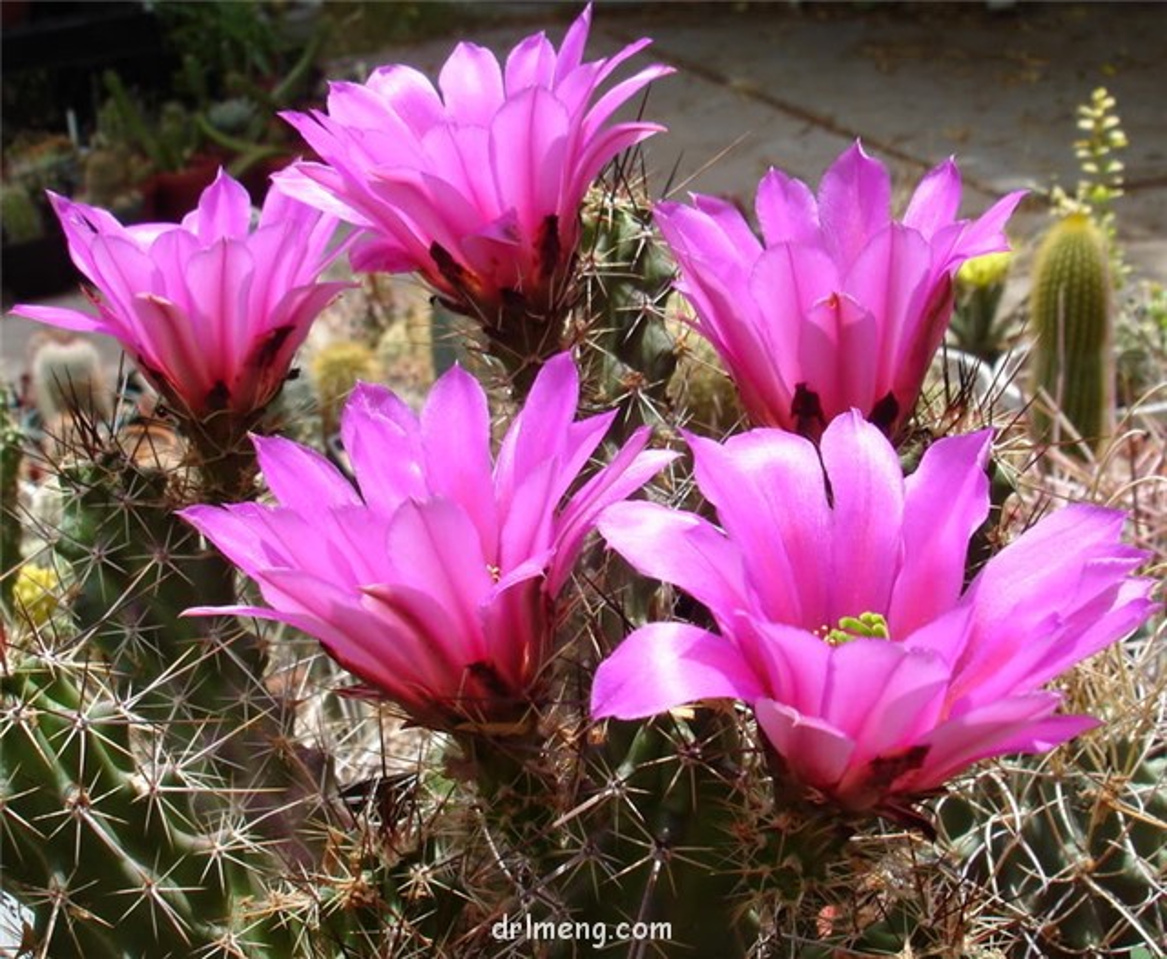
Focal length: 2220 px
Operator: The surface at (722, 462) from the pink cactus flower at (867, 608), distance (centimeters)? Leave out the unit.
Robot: 3
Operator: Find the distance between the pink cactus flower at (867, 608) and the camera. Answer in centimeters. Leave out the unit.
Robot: 32
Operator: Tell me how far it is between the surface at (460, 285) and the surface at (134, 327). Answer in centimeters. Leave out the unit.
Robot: 6
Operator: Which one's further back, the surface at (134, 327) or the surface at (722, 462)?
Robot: surface at (134, 327)
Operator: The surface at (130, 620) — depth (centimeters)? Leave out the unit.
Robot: 41
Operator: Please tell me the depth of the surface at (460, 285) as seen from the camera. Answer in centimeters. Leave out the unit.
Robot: 38
